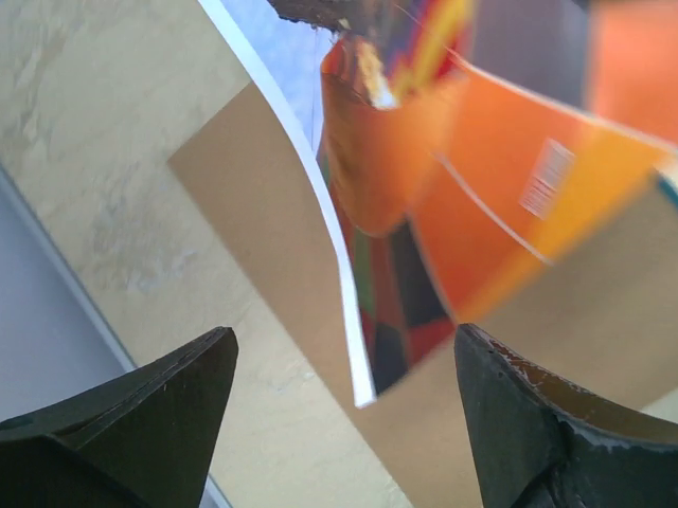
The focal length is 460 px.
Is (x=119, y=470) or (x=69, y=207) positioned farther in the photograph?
(x=69, y=207)

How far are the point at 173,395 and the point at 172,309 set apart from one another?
14.04 inches

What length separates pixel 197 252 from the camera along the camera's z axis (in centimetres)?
42.7

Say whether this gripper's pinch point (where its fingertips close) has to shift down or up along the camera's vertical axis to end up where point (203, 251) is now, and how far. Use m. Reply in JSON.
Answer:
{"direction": "up", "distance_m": 0.029}

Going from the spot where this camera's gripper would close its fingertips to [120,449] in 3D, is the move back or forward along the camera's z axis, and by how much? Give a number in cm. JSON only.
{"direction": "back", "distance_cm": 6.8}

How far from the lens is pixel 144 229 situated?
441 mm

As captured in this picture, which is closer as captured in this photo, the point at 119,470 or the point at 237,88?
the point at 119,470

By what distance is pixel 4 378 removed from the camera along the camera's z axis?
1.304 ft

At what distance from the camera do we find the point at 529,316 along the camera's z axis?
35.0 cm

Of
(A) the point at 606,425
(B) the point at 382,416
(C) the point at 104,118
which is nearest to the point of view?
(A) the point at 606,425

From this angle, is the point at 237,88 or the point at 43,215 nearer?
the point at 237,88

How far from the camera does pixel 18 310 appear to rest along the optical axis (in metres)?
0.447

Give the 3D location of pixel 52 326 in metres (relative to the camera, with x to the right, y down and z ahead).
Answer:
(-0.282, 0.072, 0.464)

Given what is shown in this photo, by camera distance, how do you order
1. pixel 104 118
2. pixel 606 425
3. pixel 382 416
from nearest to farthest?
pixel 606 425 → pixel 382 416 → pixel 104 118

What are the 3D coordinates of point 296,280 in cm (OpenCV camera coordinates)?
(-3.7, 2.4, 40.2)

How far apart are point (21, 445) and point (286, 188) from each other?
35.1 centimetres

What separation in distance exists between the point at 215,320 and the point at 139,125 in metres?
0.196

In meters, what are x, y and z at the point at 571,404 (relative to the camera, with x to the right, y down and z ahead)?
(0.043, 0.028, 0.080)

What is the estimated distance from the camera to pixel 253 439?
16.55 inches

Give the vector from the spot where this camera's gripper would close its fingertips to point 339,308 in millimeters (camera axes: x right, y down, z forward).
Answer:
(-1, 21, 245)

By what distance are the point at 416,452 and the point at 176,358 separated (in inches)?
12.61

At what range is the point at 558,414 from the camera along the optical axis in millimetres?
75

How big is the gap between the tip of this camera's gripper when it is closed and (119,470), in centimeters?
8.0

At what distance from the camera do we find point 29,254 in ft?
1.603

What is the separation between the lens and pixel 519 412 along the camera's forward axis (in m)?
0.086

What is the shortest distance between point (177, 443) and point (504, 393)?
0.074m

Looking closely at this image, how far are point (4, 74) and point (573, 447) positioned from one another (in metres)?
0.590
